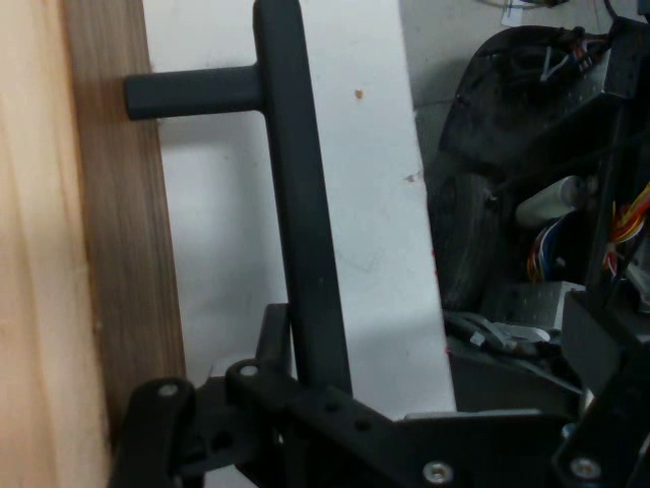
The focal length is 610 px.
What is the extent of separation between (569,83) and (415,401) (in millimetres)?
470

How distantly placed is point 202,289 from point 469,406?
473 mm

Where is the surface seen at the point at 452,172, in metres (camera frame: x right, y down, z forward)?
(0.149, -0.084, 0.726)

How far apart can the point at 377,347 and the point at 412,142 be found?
0.085 m

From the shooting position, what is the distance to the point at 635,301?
592 mm

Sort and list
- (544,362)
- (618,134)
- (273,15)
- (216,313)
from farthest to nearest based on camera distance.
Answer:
(544,362)
(618,134)
(216,313)
(273,15)

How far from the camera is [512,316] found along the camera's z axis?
59.7cm

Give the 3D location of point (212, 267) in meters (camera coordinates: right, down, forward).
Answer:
(-0.045, 0.010, 0.243)

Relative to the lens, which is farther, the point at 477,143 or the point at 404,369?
the point at 477,143

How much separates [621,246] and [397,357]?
1.220 feet

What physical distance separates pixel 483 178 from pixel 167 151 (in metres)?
0.474

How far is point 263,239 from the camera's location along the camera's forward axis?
9.68 inches

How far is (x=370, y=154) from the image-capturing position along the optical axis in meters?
0.253

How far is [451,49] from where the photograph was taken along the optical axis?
808 millimetres

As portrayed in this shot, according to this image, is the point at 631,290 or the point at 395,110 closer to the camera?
the point at 395,110

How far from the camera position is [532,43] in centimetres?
66.4

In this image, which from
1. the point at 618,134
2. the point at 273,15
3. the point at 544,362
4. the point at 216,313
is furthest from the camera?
the point at 544,362

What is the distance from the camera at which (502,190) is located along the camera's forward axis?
649 mm

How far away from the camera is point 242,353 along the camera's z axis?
241mm

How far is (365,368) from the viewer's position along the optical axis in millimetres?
245

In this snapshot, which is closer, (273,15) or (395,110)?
(273,15)

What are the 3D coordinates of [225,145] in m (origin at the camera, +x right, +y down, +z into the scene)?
(-0.040, -0.039, 0.248)

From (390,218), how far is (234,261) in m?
0.066
